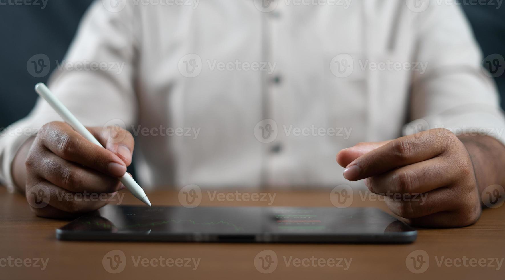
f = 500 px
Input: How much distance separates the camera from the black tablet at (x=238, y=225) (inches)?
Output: about 13.5 inches
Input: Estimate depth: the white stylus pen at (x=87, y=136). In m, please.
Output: about 0.388 metres
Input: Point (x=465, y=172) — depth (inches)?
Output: about 14.1 inches
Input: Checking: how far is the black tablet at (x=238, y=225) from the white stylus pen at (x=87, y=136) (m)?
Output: about 0.140 metres
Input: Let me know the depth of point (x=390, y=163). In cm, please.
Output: about 35.2 centimetres
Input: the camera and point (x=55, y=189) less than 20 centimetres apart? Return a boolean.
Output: false
